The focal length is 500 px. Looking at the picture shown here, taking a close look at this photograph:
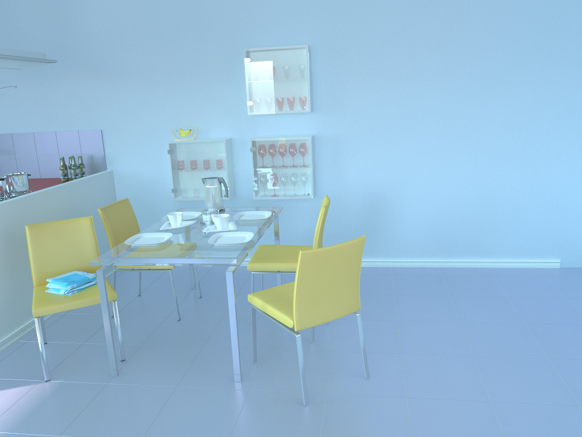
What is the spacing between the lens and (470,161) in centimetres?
361

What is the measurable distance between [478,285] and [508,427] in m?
1.54

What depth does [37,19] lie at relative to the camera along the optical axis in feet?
12.6

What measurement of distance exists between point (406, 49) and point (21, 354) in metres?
3.07

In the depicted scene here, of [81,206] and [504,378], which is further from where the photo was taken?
[81,206]

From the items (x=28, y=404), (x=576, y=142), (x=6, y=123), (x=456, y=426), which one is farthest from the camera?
(x=6, y=123)

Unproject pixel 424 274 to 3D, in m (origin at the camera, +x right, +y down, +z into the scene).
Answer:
(0.98, 0.41, 3.68)

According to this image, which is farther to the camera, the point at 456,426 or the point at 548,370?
the point at 548,370

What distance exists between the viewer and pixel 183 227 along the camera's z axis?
2.93 metres

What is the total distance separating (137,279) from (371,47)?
243 centimetres

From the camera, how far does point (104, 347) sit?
2.80m

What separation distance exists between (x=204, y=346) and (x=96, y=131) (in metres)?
2.12

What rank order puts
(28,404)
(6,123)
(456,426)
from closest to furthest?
(456,426)
(28,404)
(6,123)

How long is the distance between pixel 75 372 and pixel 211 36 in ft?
8.00

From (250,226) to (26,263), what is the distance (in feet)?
4.52

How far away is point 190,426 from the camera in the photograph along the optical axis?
6.84ft

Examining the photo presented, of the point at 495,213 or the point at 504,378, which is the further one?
the point at 495,213

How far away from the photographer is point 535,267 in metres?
3.71

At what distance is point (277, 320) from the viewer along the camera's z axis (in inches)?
90.4

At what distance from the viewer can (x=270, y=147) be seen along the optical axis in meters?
3.64

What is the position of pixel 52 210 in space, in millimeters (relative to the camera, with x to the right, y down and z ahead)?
(-1547, -50, 3269)

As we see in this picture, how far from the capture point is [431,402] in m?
2.17

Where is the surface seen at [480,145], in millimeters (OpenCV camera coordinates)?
(1343, -517, 3571)
